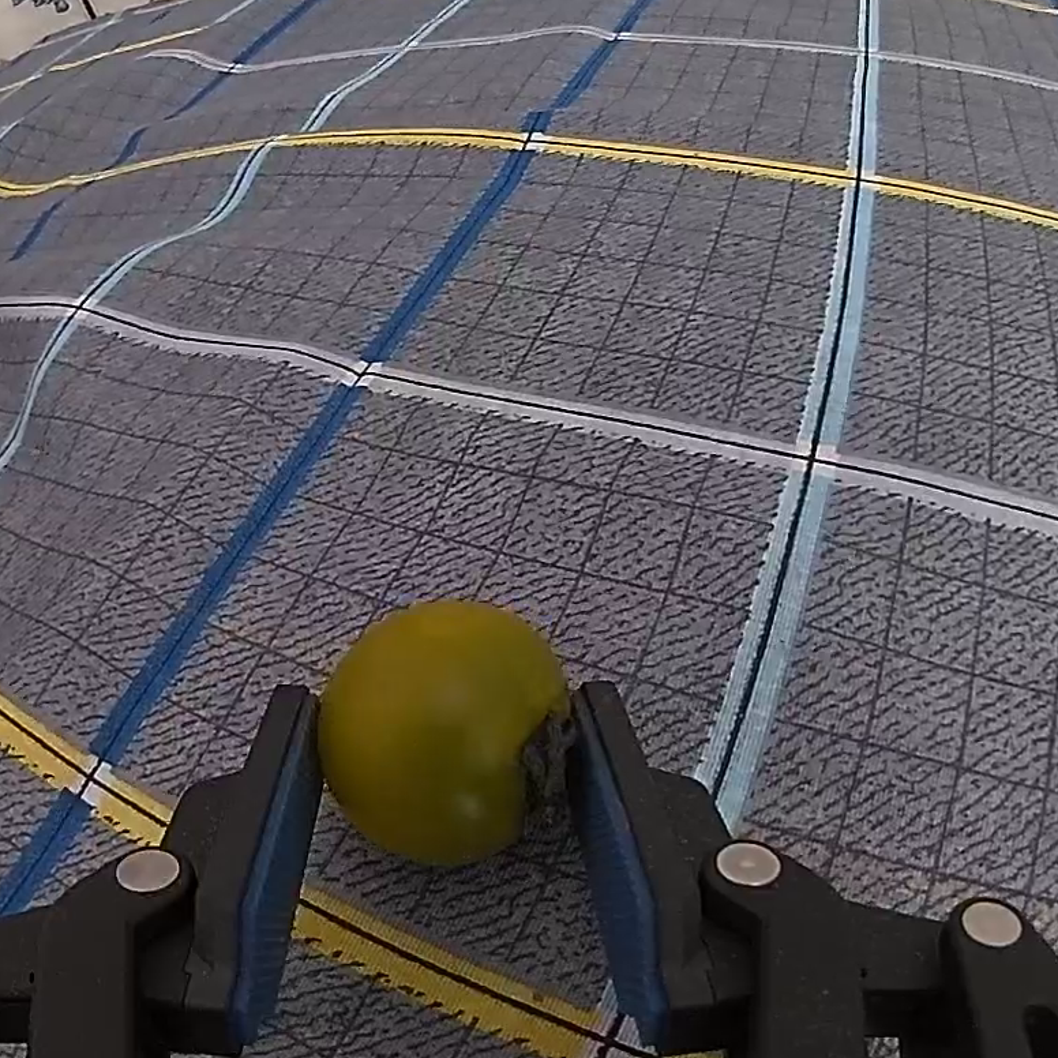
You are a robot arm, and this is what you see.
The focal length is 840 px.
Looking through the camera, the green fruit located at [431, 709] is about 10.1 cm away.
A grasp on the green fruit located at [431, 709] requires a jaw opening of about 2.8 cm.
